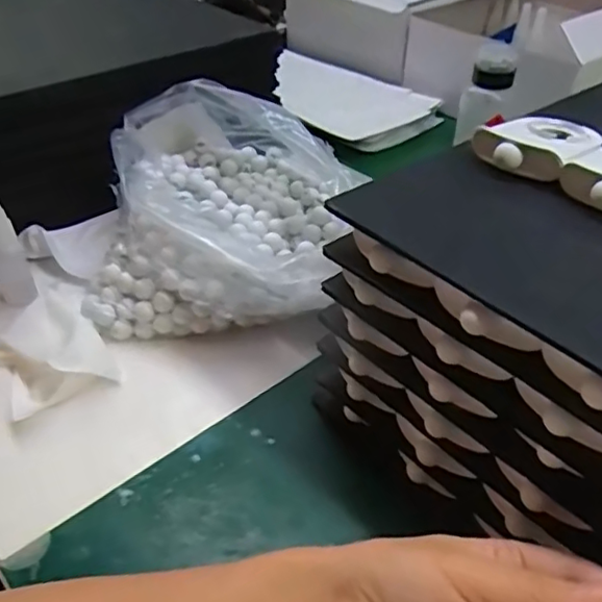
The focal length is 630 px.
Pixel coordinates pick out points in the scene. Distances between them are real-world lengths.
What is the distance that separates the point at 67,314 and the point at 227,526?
0.209 metres

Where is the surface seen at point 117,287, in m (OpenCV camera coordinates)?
(-0.139, -0.010, 0.476)

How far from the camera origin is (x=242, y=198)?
1.847 feet

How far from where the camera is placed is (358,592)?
0.260 m

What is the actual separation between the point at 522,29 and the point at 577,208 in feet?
2.166

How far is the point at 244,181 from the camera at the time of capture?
1.895 ft

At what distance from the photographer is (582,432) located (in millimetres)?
275

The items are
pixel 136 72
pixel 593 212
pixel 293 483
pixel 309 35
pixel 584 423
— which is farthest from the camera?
pixel 309 35

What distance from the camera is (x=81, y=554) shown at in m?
0.350

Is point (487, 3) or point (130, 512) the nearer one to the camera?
point (130, 512)

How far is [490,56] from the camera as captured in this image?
0.698m

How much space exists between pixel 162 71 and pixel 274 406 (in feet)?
1.070

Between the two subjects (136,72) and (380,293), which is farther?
(136,72)

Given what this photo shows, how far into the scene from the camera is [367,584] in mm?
260

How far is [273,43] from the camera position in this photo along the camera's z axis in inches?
24.93

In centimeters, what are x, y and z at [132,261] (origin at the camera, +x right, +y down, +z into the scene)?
(-12.8, -3.0, 48.0)

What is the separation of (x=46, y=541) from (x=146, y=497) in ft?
0.193

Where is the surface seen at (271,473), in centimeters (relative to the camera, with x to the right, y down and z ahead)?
(-1.9, 10.9, 39.7)

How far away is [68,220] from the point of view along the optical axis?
574 millimetres

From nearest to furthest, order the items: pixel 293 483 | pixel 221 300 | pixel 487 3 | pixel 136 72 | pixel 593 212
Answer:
pixel 593 212
pixel 293 483
pixel 221 300
pixel 136 72
pixel 487 3

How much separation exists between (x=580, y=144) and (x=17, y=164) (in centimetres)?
43.2

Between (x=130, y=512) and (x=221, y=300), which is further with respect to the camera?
(x=221, y=300)
